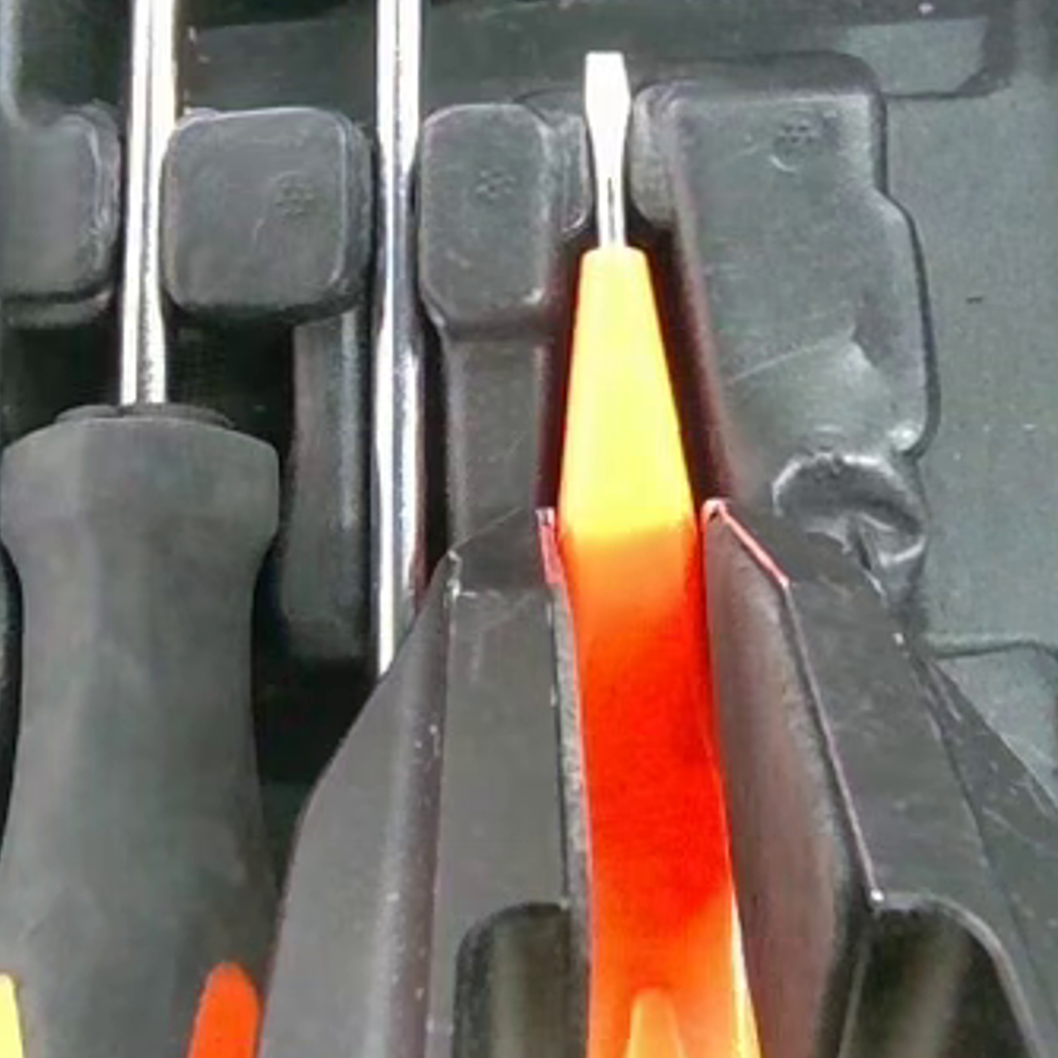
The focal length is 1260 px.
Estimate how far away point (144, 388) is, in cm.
11.7
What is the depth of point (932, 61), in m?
0.131
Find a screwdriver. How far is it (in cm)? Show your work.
Location: (131, 910)
Opposite edges: (1, 476), (276, 495)
Apparent size = sqrt((276 - 1)^2 + (495 - 476)^2) = 276 px
Real size: about 2.4 cm
Distance = focal length * real size / apparent size = 1260 * 2.4 / 276 = 11.0 cm
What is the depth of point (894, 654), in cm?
7.6
